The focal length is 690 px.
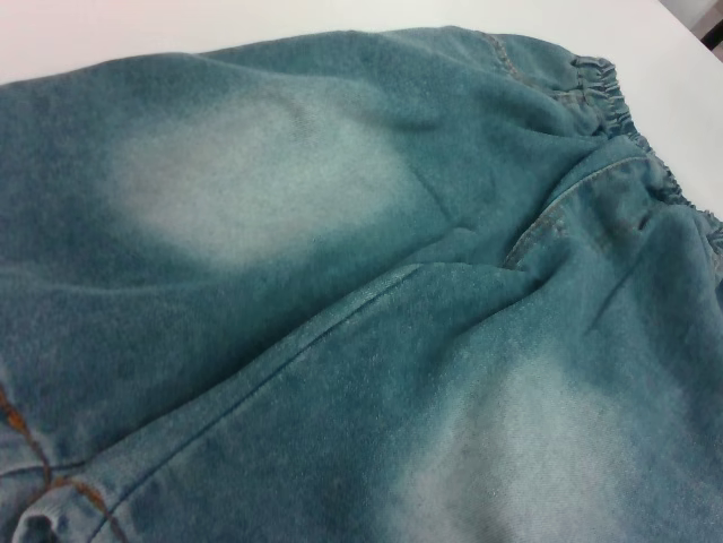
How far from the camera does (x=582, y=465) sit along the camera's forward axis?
316 mm

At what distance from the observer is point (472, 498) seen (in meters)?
0.28

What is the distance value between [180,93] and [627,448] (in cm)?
27.4

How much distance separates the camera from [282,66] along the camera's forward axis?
1.212 ft

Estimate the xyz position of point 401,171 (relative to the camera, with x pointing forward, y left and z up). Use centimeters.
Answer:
(38.4, -2.7, 5.8)

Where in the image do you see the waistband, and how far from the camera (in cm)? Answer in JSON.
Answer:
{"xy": [599, 86], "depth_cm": 51.2}

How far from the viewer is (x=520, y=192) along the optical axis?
0.42 metres

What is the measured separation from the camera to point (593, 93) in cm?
50.7

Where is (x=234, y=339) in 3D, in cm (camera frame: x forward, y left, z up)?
(26.9, 4.7, -2.5)

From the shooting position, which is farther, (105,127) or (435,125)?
(435,125)

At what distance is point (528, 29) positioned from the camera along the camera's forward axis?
1.869 feet

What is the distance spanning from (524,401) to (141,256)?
180 millimetres

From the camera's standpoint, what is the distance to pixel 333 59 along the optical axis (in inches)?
15.11

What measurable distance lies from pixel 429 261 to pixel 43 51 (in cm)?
20.4

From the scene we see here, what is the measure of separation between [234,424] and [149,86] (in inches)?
6.53

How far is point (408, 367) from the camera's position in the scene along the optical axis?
29.9 centimetres

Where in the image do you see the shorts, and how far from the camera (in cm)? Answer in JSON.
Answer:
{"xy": [338, 283], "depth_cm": 31.3}

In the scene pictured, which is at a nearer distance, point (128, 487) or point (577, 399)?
point (128, 487)

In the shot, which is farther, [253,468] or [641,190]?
[641,190]
